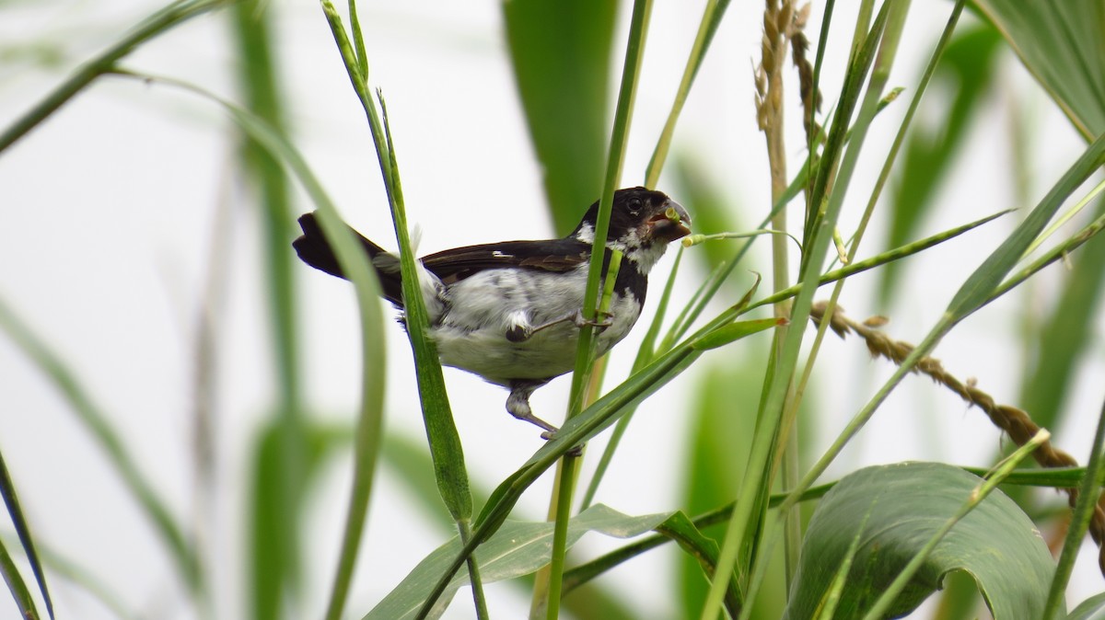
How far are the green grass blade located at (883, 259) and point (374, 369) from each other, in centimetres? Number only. 14.0
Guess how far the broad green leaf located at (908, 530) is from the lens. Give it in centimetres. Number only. 43.8
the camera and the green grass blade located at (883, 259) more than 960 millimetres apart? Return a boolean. false
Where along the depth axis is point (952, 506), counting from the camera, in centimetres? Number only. 44.0
